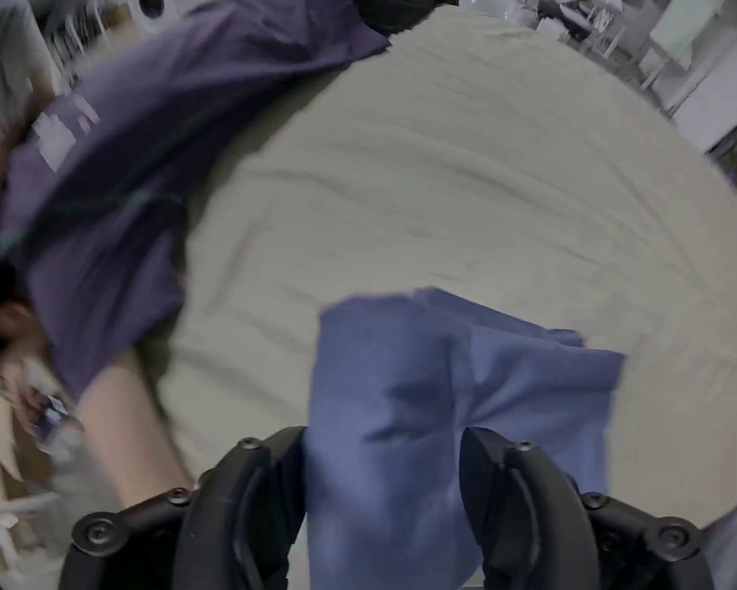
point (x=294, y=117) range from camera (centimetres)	30
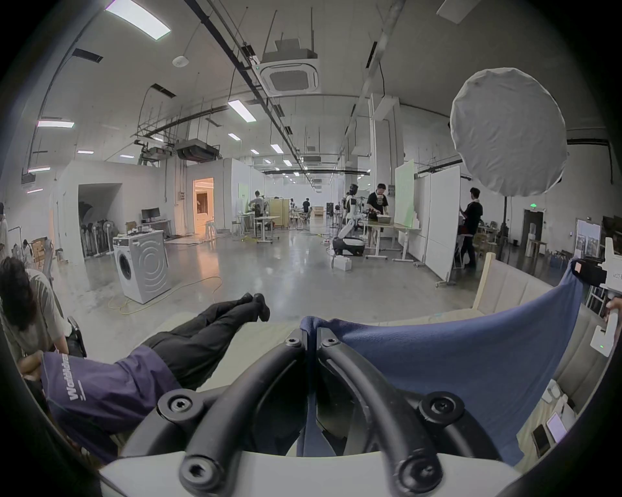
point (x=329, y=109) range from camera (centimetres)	536
